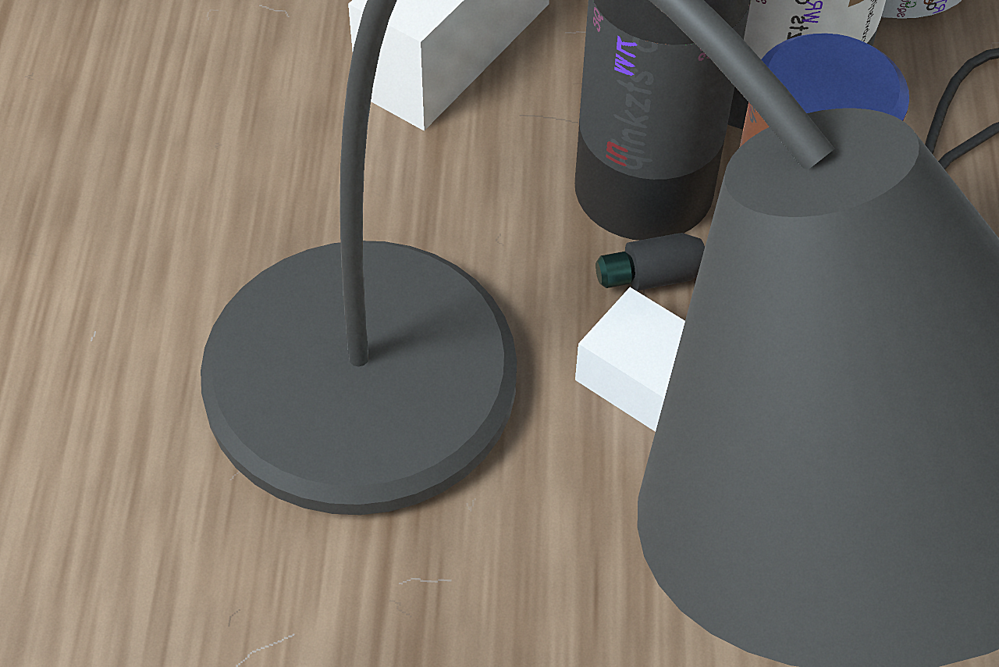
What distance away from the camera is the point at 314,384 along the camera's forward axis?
616 mm

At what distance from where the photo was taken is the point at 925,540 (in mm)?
332

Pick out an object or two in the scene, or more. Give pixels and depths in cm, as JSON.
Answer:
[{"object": "block", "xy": [631, 356], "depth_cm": 61.6}]

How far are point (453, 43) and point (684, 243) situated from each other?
5.32 inches

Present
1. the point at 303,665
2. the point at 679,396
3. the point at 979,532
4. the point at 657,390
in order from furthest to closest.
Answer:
the point at 657,390 → the point at 303,665 → the point at 679,396 → the point at 979,532

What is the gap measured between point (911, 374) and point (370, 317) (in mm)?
337

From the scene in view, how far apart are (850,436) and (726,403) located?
28mm

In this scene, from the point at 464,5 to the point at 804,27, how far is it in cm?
14.2

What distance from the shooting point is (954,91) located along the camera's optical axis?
2.380 feet

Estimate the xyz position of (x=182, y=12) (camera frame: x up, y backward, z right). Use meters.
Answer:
(0.149, -0.754, -0.147)

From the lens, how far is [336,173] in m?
0.699

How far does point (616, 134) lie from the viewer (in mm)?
634

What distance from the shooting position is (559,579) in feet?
1.939

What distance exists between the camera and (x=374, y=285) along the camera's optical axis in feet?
2.110

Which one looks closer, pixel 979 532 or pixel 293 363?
pixel 979 532

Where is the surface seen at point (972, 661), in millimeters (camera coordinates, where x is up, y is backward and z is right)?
(-116, -575, 167)

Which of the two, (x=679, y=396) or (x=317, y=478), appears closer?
(x=679, y=396)

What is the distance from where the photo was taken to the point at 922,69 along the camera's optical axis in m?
0.738
